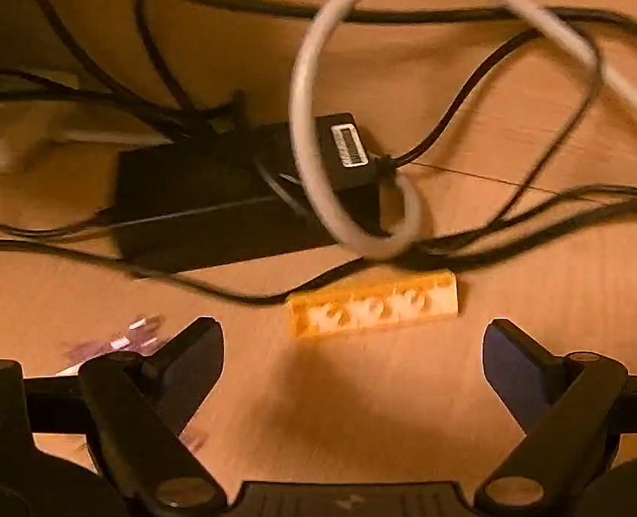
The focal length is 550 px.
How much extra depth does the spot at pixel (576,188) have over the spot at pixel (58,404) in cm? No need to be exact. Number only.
15

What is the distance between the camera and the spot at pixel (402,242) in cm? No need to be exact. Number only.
21

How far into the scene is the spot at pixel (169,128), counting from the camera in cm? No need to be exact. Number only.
25

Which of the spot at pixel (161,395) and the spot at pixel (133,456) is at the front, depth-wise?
spot at pixel (133,456)

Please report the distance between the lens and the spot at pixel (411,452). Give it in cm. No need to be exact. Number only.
18

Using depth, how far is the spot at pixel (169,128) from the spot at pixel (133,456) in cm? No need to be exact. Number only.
21

